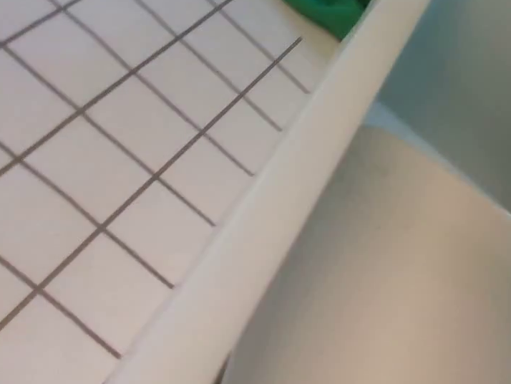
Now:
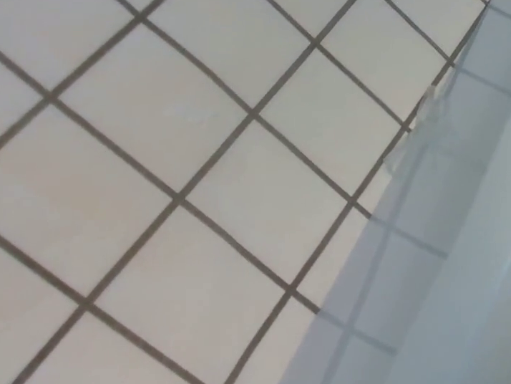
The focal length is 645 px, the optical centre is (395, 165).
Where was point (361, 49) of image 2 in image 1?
[192, 183]
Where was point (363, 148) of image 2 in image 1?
[188, 256]
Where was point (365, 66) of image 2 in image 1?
[194, 195]
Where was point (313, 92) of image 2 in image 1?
[149, 214]
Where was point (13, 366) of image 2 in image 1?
out of view
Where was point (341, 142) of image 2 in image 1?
[169, 251]
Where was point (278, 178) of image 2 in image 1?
[115, 278]
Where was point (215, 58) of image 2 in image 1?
[71, 190]
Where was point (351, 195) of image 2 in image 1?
hidden
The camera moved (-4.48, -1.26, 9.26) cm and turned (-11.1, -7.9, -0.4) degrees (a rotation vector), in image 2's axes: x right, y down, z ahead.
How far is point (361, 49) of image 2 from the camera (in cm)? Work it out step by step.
Same point in image 1: (192, 183)
Lens distortion: small
Corrected for the turn = (192, 183) rotated by (11.1, 7.9, 0.4) degrees = (285, 57)
Shift in x = 285 − 361 = -76 px
Pixels from centre = 285 − 395 = -110 px
Depth = (focal length × move right − pixels from centre × move ahead) ÷ shift = (645 × (-4.48) − (-110) × 9.26) ÷ (-76) = (-2889.6 − (-1018.6)) ÷ (-76) = -1871 ÷ (-76) = 24.6 cm
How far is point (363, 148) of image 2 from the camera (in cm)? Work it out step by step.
Same point in image 1: (188, 256)
Lens distortion: small
Corrected for the turn = (188, 256) rotated by (11.1, 7.9, 0.4) degrees = (284, 128)
Shift in x = 284 − 363 = -79 px
Pixels from centre = 284 − 395 = -111 px
Depth = (focal length × move right − pixels from centre × move ahead) ÷ shift = (645 × (-4.48) − (-111) × 9.26) ÷ (-79) = (-2889.6 − (-1027.86)) ÷ (-79) = -1861.74 ÷ (-79) = 23.6 cm
